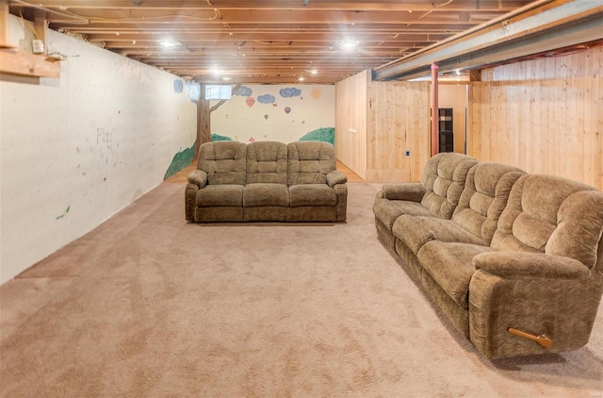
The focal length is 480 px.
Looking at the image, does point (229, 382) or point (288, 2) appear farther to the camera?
point (288, 2)

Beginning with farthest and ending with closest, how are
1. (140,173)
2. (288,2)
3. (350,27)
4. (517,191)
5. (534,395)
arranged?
1. (140,173)
2. (350,27)
3. (288,2)
4. (517,191)
5. (534,395)

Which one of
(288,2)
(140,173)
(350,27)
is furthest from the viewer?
(140,173)

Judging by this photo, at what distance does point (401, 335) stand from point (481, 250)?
0.79m

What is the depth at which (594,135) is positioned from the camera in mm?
5801

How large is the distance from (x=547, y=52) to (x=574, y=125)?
102 centimetres

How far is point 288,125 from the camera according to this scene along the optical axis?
527 inches

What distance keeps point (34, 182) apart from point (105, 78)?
2.12m

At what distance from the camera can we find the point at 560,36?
3.94 meters

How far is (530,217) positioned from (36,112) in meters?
3.99

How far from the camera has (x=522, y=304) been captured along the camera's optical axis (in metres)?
2.44

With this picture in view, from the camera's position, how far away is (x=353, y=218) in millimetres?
5922

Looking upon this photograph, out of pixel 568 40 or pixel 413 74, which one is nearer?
pixel 568 40

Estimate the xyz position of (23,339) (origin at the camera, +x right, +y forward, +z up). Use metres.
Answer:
(-1.60, 2.76, -0.81)

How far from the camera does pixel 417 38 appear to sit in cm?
536

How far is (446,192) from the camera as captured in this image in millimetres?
4297

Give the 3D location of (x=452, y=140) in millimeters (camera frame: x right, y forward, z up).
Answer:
(3587, 11398, 1374)

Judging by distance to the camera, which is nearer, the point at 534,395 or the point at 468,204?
the point at 534,395

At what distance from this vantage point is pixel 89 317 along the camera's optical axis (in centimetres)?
308

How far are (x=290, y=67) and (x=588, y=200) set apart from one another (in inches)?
278

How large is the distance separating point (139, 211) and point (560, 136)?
567cm

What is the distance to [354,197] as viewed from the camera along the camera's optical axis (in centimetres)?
732

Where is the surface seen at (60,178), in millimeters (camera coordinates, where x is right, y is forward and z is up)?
(-2330, 4652, 196)
